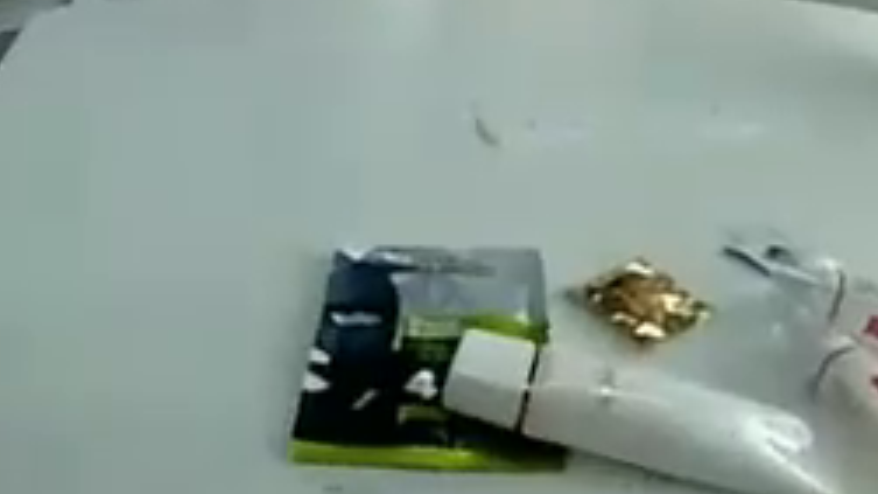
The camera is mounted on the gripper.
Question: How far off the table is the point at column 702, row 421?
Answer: about 0.023 metres

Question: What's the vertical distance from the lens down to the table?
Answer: about 0.238 metres

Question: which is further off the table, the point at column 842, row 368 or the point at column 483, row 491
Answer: the point at column 842, row 368

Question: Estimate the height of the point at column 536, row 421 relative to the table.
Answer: about 0.017 metres

